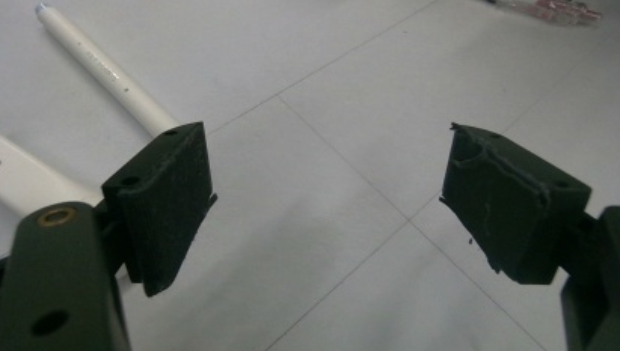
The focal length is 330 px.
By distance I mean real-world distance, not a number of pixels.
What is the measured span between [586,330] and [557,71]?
18.1 cm

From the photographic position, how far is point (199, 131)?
9.8 centimetres

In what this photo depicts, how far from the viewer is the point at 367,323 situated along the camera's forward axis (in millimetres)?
120

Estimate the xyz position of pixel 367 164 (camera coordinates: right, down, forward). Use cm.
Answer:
(2.7, -0.5, 15.3)

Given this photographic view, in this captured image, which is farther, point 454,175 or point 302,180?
point 302,180

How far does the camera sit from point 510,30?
20.6 centimetres

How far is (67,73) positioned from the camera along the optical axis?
0.176m

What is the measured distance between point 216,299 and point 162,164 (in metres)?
0.066

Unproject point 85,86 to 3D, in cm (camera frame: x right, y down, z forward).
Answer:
(-12.0, -4.7, 17.2)

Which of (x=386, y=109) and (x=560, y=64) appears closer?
(x=386, y=109)

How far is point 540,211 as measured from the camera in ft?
0.230

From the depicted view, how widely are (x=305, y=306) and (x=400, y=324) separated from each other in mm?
35

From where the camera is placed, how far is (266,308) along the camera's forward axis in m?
0.121

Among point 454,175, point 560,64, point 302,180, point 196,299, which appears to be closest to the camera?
point 454,175

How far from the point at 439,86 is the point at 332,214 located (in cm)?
9.8

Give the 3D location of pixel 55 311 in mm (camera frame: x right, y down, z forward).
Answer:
(-38, 20, 48)

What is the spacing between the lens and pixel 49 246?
60mm

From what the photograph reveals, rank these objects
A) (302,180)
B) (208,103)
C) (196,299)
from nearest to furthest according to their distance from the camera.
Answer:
(196,299) < (302,180) < (208,103)

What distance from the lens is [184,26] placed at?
0.199m

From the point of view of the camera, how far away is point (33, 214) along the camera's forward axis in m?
0.068

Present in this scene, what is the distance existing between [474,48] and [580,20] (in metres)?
0.082

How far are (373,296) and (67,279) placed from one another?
0.100 metres

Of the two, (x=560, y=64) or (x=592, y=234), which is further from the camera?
(x=560, y=64)
